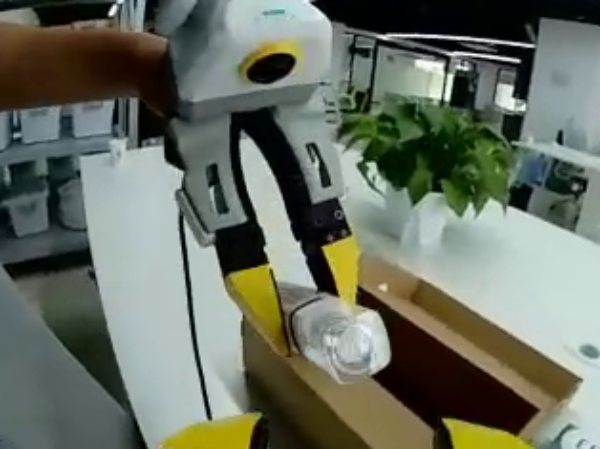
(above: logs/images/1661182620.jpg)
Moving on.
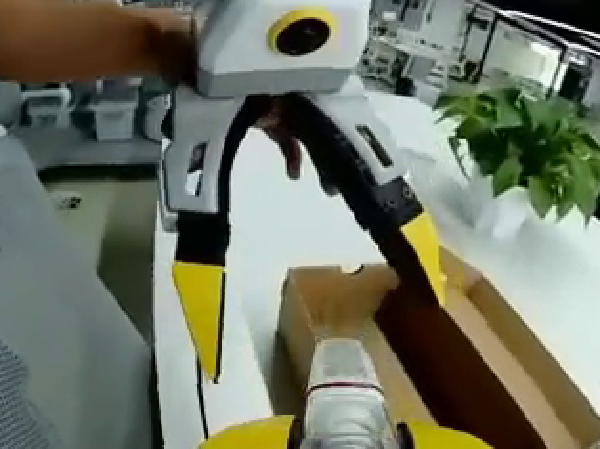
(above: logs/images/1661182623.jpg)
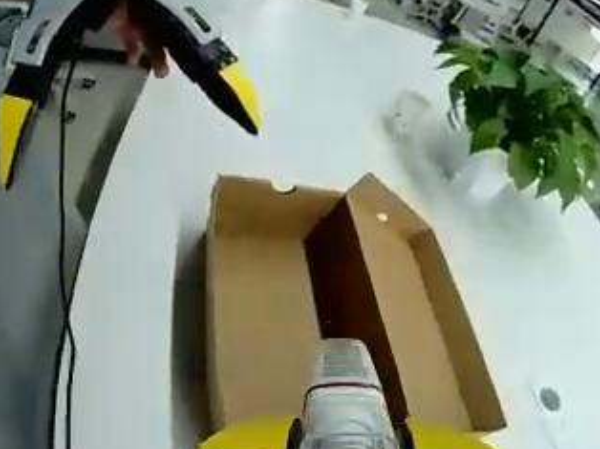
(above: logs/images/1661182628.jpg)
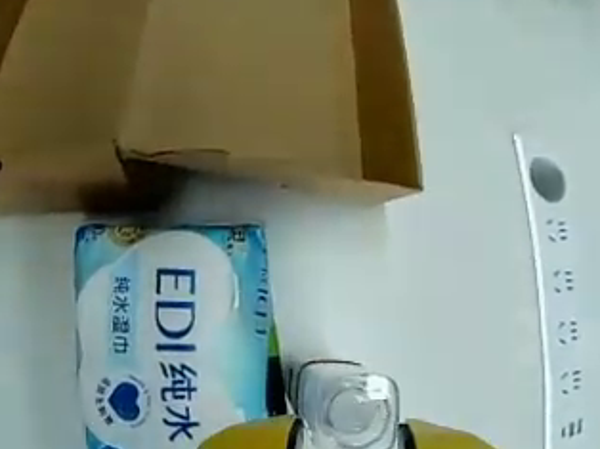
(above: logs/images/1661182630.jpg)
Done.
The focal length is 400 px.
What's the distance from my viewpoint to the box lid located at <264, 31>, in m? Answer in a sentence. The camera is 0.22m from the box lid located at <264, 31>.
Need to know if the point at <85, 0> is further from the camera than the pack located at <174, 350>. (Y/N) Y
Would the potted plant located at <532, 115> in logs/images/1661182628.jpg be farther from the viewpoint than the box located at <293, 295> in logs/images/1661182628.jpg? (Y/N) Y
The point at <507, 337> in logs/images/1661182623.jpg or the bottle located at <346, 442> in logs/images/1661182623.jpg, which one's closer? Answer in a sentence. The bottle located at <346, 442> in logs/images/1661182623.jpg is in front.
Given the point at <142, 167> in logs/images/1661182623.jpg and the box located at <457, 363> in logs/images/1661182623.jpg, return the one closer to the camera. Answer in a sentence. The box located at <457, 363> in logs/images/1661182623.jpg is nearer.
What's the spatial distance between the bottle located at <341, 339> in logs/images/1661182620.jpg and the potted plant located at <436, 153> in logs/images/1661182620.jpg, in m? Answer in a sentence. I get 0.65m.
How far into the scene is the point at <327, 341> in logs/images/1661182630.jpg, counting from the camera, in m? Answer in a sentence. It's about 0.24m away.
